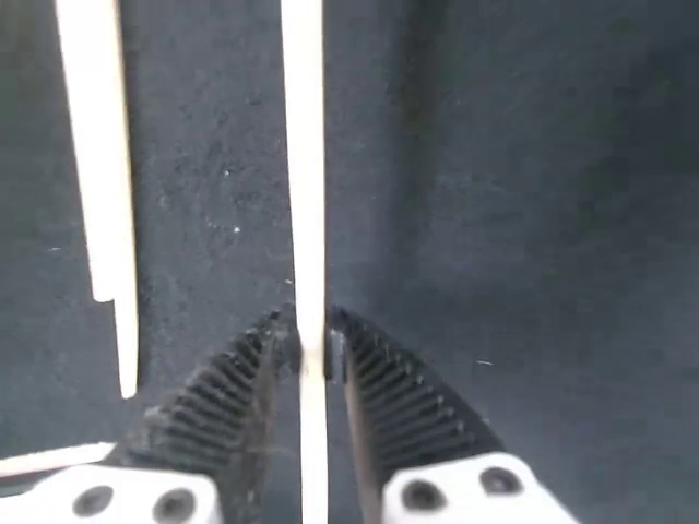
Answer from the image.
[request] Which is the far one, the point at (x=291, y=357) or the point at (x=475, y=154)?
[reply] Measured from the camera, the farther of the point at (x=291, y=357) and the point at (x=475, y=154) is the point at (x=475, y=154).
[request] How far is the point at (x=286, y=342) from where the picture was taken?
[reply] The point at (x=286, y=342) has a depth from the camera of 11.8cm.
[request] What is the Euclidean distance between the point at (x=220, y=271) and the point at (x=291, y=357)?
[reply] distance from the point at (x=220, y=271) to the point at (x=291, y=357) is roughly 4.4cm
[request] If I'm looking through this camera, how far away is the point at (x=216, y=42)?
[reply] The camera is separated from the point at (x=216, y=42) by 12.7cm.
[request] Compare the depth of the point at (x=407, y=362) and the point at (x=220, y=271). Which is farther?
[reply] Between the point at (x=407, y=362) and the point at (x=220, y=271), the object deeper in the scene is the point at (x=220, y=271).
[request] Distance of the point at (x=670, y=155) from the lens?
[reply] Relative to the camera, the point at (x=670, y=155) sits at a depth of 14.3cm.
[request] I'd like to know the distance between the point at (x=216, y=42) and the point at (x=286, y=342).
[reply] Measured point to point, the point at (x=216, y=42) and the point at (x=286, y=342) are 7.8cm apart.
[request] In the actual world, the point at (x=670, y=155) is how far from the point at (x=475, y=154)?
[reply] Measured in 3D, the distance from the point at (x=670, y=155) to the point at (x=475, y=154) is 5.7cm.
